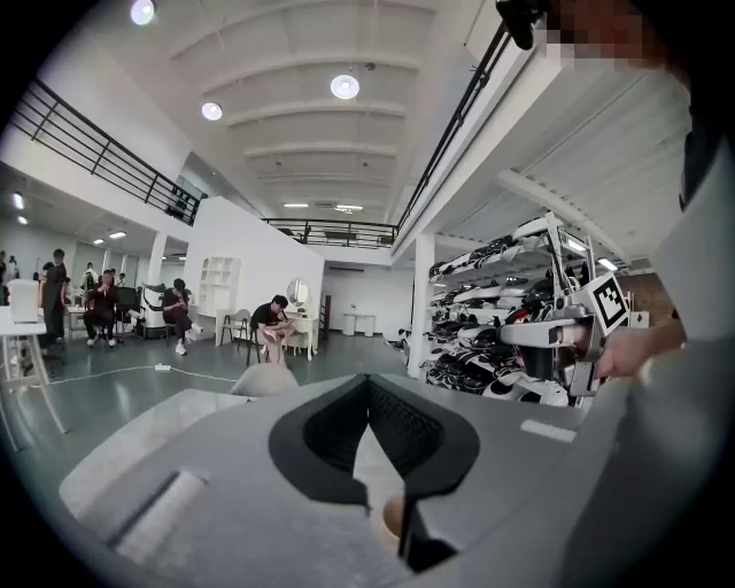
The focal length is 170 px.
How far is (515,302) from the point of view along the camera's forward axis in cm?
100.6

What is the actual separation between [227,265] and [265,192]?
5409 mm

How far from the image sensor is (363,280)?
5.653 metres

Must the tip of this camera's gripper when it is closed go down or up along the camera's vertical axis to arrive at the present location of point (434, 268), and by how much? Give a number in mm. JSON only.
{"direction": "up", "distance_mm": 370}

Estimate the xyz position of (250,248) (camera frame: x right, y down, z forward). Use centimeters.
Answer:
(-264.9, -95.2, 351.5)

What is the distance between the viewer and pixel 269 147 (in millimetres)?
4601

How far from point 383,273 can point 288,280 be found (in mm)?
3102

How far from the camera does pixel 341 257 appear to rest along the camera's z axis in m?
5.029

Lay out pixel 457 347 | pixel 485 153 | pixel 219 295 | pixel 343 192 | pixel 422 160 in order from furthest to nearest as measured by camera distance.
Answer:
pixel 343 192 → pixel 422 160 → pixel 219 295 → pixel 457 347 → pixel 485 153

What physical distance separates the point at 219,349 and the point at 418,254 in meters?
4.142

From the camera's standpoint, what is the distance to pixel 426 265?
274.4 cm

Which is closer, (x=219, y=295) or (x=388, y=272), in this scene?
(x=219, y=295)

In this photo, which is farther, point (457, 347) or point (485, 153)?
point (457, 347)

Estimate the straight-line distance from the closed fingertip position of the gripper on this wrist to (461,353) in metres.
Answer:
1.714

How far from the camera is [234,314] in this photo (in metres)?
3.319

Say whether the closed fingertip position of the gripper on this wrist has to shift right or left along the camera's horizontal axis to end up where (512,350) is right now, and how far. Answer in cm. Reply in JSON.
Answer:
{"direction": "right", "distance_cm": 108.8}

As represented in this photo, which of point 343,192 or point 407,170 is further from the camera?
point 343,192

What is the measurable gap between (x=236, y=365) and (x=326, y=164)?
6771 millimetres

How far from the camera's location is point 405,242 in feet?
12.472

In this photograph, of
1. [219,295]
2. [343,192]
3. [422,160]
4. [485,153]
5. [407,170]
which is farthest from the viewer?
[343,192]

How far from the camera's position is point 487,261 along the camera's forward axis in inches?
49.23

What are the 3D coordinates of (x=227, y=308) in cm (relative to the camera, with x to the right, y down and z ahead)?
(-303.9, 40.9, 322.0)

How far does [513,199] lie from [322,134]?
565.3cm

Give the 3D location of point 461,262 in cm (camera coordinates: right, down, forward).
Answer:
(101.0, -29.3, 169.7)

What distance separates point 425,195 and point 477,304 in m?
1.718

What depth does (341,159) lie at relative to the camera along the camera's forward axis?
528.3 cm

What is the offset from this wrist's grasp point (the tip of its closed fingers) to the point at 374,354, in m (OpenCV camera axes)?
(0.203, 1.477, 3.848)
